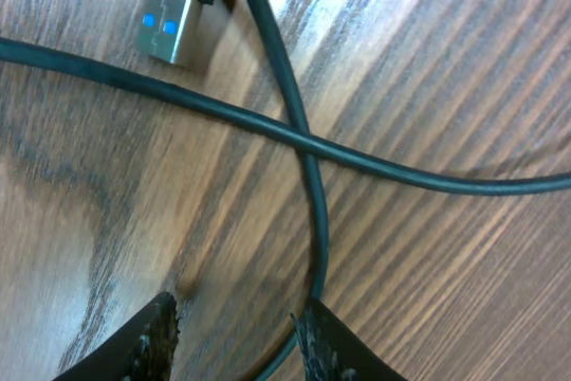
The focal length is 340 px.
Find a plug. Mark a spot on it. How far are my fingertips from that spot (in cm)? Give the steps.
Where the fingertips would meet: at (239, 313), depth ≈ 9.5 cm
Plug: at (170, 16), depth ≈ 7.2 cm
Forward = object depth - fingertip depth = 7.2 - 9.5 = -2.3 cm
Right of the fingertips ≈ -1.4 cm
Down from the fingertips ≈ -7.1 cm
Total distance = √(forward² + right² + down²) = √((-2.3)² + (-1.4)² + (-7.1)²) = 7.6 cm
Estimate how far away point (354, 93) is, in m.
0.090
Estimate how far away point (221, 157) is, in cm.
9.2
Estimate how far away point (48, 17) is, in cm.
7.5
